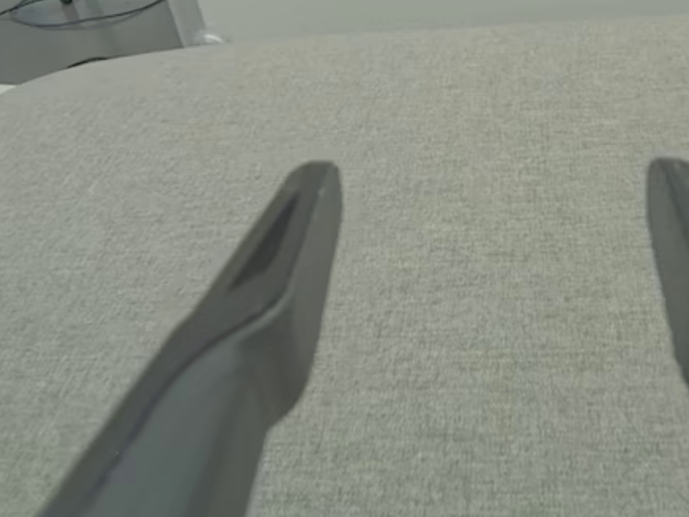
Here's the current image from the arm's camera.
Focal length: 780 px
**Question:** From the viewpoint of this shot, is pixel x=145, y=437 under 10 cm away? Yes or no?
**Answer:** Yes

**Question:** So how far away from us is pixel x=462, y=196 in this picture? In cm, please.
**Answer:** 29.3 cm

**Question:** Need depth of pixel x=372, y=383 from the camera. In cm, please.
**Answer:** 24.3 cm

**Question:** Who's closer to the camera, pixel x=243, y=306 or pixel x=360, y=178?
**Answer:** Pixel x=243, y=306

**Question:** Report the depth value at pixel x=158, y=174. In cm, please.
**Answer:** 35.5 cm

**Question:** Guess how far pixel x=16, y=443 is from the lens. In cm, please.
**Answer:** 26.1 cm

